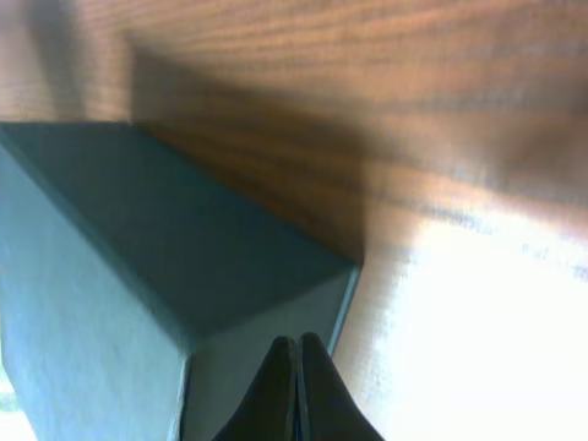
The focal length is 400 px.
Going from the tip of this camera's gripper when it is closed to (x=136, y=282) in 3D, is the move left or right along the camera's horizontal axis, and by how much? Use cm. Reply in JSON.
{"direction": "left", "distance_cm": 4.7}

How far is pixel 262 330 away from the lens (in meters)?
0.12

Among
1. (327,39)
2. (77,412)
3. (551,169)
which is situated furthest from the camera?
(77,412)

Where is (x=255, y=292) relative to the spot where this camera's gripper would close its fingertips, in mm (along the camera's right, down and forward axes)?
(-12, -11, 36)

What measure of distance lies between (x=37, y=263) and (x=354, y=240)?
0.479 feet

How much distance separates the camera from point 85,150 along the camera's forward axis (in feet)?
0.68

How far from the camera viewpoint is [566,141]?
0.11 m

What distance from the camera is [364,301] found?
0.544 ft

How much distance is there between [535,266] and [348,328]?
8.2 cm

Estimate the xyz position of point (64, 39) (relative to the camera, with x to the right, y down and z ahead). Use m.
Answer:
(-0.189, -0.149, 0.322)

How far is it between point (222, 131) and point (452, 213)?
0.12 meters

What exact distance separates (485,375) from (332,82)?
120mm

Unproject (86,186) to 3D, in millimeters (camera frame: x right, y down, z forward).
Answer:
(-90, -15, 170)

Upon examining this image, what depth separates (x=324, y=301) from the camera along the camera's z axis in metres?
0.15

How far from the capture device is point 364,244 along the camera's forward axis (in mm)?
160

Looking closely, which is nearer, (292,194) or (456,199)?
(456,199)

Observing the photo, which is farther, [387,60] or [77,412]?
[77,412]

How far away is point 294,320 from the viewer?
137 millimetres

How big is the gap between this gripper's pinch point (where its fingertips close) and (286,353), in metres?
0.01

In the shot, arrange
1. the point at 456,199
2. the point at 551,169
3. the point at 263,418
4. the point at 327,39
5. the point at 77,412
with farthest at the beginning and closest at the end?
1. the point at 77,412
2. the point at 327,39
3. the point at 456,199
4. the point at 551,169
5. the point at 263,418

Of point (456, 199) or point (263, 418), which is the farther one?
point (456, 199)

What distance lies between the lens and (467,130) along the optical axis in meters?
0.12

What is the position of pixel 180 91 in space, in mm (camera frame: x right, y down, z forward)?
(-65, -74, 225)

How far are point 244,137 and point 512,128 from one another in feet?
0.39

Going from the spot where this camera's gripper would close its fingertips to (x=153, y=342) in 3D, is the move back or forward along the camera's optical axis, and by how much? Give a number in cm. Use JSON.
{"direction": "forward", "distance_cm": 1.9}

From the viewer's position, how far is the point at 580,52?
0.10m

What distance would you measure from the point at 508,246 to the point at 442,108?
0.05 meters
